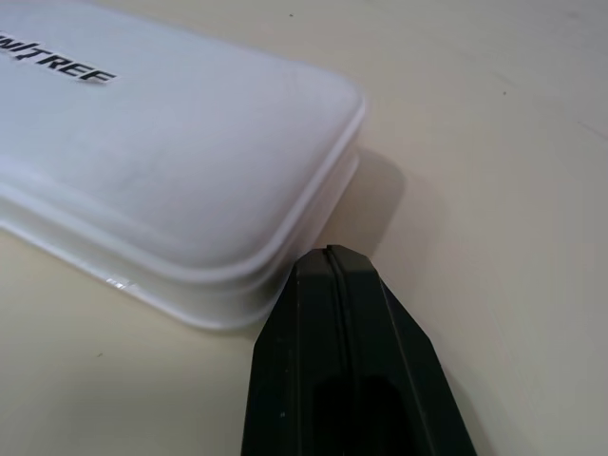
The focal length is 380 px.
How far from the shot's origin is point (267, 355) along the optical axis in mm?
61

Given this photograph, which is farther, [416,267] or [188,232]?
[416,267]

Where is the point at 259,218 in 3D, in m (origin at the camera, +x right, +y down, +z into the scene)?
(-0.008, -0.002, 0.076)

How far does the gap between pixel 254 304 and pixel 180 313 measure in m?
0.02

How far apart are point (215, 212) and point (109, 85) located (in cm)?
5.7

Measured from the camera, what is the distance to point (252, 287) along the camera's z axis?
2.98 inches

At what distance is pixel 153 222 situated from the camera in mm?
74

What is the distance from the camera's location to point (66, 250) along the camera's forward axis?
9.4 centimetres

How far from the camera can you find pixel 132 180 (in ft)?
0.27

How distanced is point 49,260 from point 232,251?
2.46 inches

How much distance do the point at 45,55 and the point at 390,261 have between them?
4.68 inches

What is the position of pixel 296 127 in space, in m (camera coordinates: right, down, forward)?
(-0.001, -0.025, 0.094)

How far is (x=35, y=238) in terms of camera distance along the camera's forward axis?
0.329ft

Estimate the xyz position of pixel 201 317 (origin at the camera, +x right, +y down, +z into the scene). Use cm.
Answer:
(-2.2, 2.1, 8.7)

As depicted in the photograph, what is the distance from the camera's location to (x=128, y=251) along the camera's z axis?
0.07 m

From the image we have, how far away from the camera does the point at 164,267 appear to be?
0.07 meters

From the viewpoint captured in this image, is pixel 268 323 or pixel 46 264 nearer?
pixel 268 323

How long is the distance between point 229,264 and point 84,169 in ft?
0.13

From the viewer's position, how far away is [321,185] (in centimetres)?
8.9

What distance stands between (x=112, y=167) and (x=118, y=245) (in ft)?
0.07

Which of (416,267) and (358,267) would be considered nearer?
(358,267)
